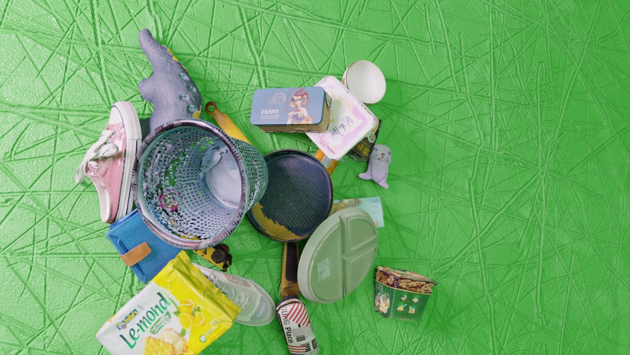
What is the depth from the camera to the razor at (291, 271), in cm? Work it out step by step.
Edge pixels: (288, 242), (290, 299)
Actual size across the line of sight ≈ 12.3 cm
Size in the image = sqrt((290 - 288)^2 + (299 - 242)^2) = 57 px
Focal length ≈ 450 px
Depth = focal length * actual size / size in the image = 450 * 12.3 / 57 = 97.1 cm
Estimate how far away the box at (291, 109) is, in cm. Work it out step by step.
Edge pixels: (251, 109), (330, 109)
Actual size across the line of sight ≈ 17.4 cm
Size in the image = 330 - 251 = 79 px
Depth = focal length * actual size / size in the image = 450 * 17.4 / 79 = 99.1 cm
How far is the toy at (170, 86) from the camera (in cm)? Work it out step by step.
Edge pixels: (145, 28), (171, 121)
Actual size across the line of sight ≈ 19.5 cm
Size in the image = sqrt((171 - 145)^2 + (121 - 28)^2) = 97 px
Depth = focal length * actual size / size in the image = 450 * 19.5 / 97 = 90.5 cm
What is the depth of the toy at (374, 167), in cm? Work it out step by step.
Edge pixels: (387, 146), (373, 181)
Actual size across the line of sight ≈ 9.3 cm
Size in the image = sqrt((387 - 373)^2 + (181 - 146)^2) = 38 px
Depth = focal length * actual size / size in the image = 450 * 9.3 / 38 = 110.1 cm
